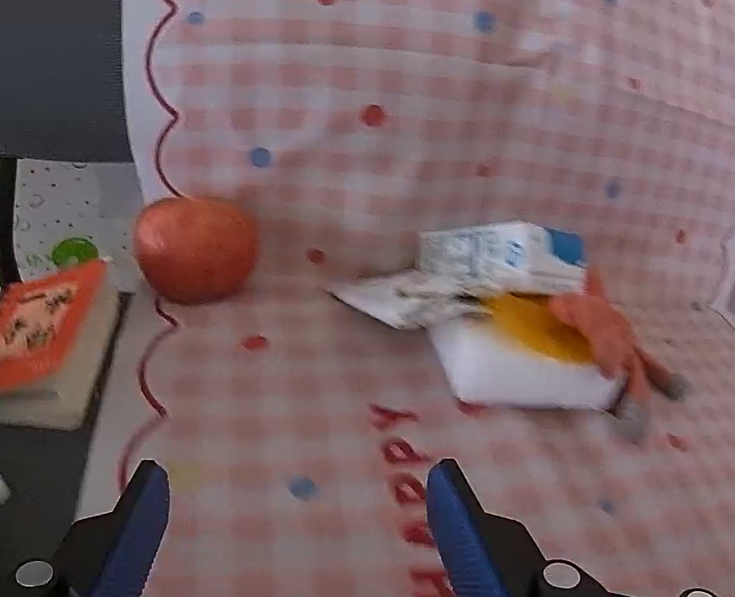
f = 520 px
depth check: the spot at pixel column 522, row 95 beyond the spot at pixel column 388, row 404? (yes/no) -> Yes.
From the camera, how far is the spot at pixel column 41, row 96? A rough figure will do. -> 265 mm.
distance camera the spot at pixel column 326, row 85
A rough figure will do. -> 305 mm.
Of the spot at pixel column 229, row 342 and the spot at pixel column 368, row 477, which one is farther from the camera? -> The spot at pixel column 229, row 342.
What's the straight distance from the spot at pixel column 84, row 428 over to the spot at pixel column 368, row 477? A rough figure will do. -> 139 mm.
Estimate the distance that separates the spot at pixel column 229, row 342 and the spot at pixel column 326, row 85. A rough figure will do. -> 169 mm.
